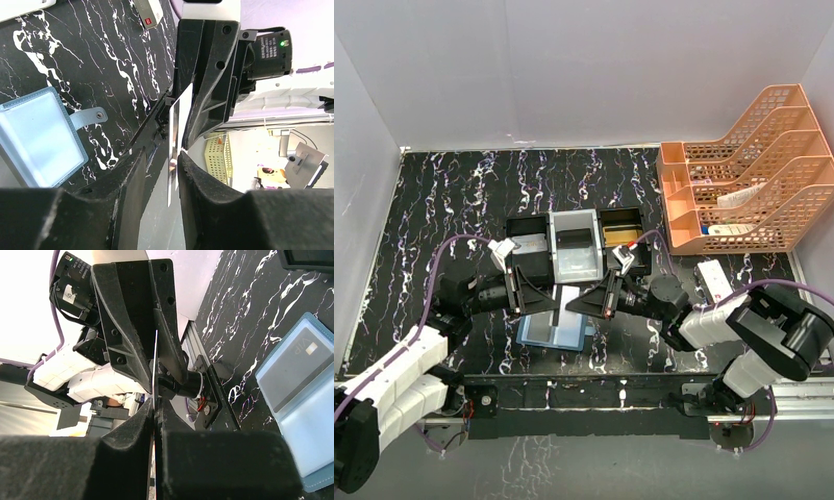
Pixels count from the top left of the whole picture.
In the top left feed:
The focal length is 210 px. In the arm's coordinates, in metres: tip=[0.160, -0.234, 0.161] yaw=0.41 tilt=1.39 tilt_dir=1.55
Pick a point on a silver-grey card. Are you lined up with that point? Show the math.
Silver-grey card: pixel (176, 135)
Where the gripper would land if lowered vertically: (33, 157)
Gap right in the picture: about 0.000 m
Gap up in the picture: about 0.011 m
Picture right, in the arm's axes = (cos(yaw), sin(yaw)) = (cos(0.41), sin(0.41)) = (0.917, 0.399)
Picture up, in the arm's axes = (-sin(yaw), cos(yaw)) = (-0.399, 0.917)
Move = gap right * picture right + gap up * picture up = 0.000 * (0.917, 0.399) + 0.011 * (-0.399, 0.917) = (-0.004, 0.010) m
Goal = tip + move = (0.160, -0.234) + (-0.004, 0.010) = (0.156, -0.224) m
Length of the move = sqrt((-0.004)^2 + 0.010^2) = 0.011 m
Lined up (within 0.02 m)? 0.011 < 0.02, so yes
